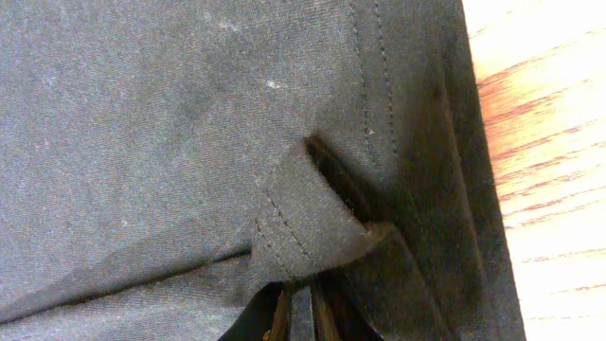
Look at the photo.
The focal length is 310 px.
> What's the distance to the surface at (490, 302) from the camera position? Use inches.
3.3
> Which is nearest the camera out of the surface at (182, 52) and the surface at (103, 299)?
surface at (182, 52)
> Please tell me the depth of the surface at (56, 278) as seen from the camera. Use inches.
5.0
